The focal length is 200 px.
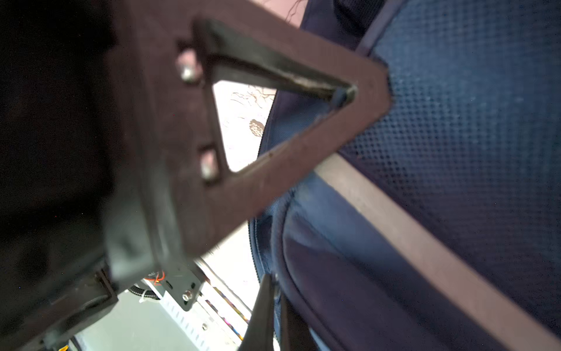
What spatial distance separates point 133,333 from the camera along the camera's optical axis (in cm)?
37.3

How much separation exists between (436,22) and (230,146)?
0.19 metres

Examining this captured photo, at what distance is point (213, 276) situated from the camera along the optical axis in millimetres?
263

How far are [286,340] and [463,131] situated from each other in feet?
0.25

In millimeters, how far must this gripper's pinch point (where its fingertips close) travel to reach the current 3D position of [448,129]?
89

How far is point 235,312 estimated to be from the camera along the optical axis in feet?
0.84

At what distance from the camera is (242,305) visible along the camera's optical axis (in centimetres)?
25.0

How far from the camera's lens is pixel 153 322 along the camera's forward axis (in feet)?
1.10

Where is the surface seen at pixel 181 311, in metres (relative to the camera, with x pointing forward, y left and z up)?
(0.298, 0.141, -0.199)

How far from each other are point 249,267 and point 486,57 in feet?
0.80

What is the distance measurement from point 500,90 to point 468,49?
0.042ft

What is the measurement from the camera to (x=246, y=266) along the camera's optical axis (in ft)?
0.77

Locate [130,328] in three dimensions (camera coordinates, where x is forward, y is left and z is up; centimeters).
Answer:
(37.5, 27.5, -28.1)

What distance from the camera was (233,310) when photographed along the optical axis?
10.11 inches

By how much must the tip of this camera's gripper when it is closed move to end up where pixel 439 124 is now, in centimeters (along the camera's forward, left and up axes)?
(-3.6, -4.9, 6.3)

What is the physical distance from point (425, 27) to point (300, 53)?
36 millimetres

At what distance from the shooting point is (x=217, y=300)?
0.876 feet

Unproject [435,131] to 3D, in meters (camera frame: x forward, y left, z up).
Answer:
(0.059, -0.048, 0.011)

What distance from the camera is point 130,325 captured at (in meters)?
0.37
